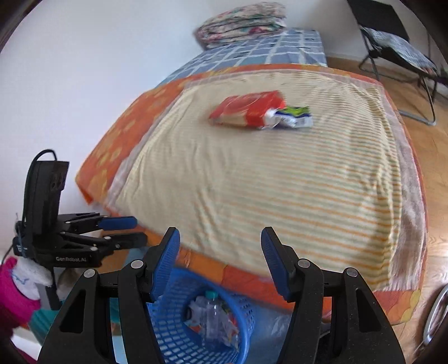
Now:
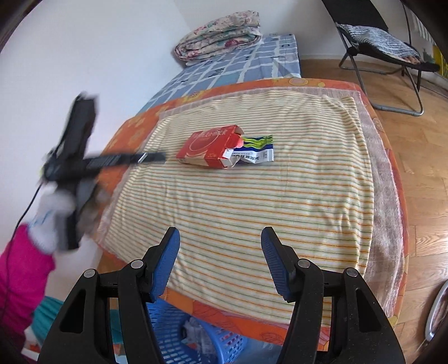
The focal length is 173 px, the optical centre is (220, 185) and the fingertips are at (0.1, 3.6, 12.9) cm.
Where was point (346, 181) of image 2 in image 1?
[377, 154]
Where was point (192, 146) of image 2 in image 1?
[228, 106]
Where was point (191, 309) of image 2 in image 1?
[221, 276]
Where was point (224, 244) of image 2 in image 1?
[264, 200]
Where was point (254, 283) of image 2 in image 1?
[298, 242]
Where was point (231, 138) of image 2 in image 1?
[273, 101]
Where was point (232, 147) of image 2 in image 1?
[275, 109]
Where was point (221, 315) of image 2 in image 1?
[257, 281]
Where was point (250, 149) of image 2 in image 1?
[289, 115]
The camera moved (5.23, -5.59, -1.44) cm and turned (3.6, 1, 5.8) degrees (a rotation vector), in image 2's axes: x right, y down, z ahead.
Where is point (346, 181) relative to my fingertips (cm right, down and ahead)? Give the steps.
Same point in image 1: (377, 154)
Lens distortion: too large to triangulate
Estimated depth ≈ 20.7 cm
Right of the camera ≈ 18.9 cm
Down from the camera ≈ -0.7 cm
From the fingertips = (right, down, depth) − fingertips = (18.9, -0.7, 20.7) − (0.1, 3.6, 12.9) = (18.8, -4.3, 7.8) cm
Would closing now pinch that exact spot? no
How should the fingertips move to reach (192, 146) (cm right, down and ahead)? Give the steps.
Same point in image 1: (228, 106)
Lens distortion: too large to triangulate
Estimated depth ≈ 33.8 cm
Right of the camera ≈ -5.7 cm
Down from the camera ≈ -7.9 cm
From the fingertips = (right, down, depth) − fingertips = (-5.7, -7.9, 33.8) − (0.1, 3.6, 12.9) = (-5.8, -11.5, 20.9) cm
Would closing now pinch that exact spot? no
